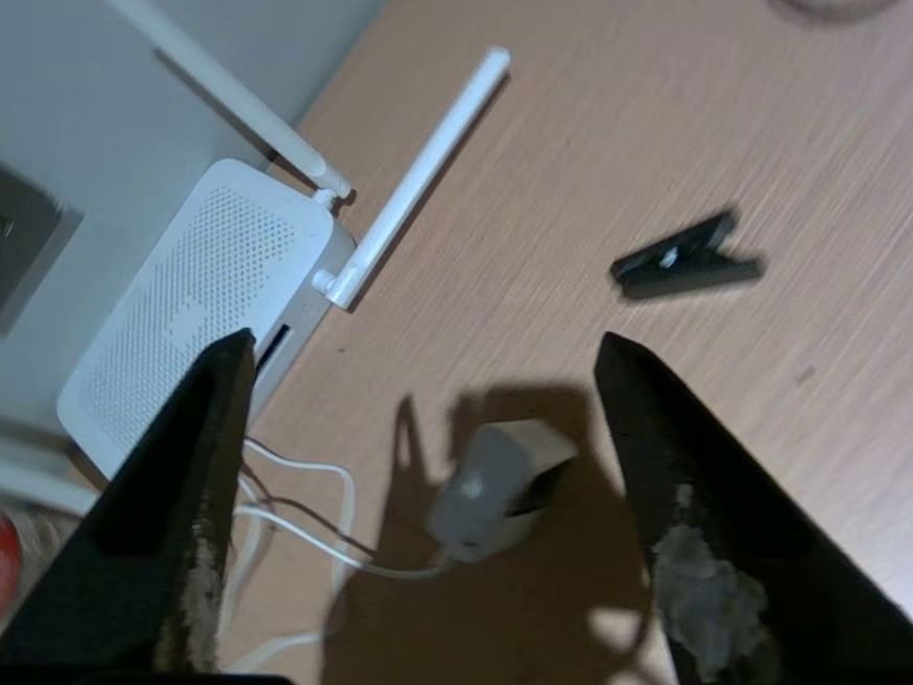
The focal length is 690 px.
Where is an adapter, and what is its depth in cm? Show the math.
Pixel: (499, 489)
Endpoints: (455, 470), (538, 517)
Size in pixels = sqrt((538 - 455)^2 + (517 - 470)^2) = 95 px
True size: about 4.6 cm
Depth = focal length * true size / size in pixels = 690 * 4.6 / 95 = 33.4 cm
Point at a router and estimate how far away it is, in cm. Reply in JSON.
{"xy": [199, 309], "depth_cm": 43.7}
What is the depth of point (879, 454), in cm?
27.5
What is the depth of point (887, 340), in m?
0.286
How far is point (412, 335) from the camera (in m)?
0.402
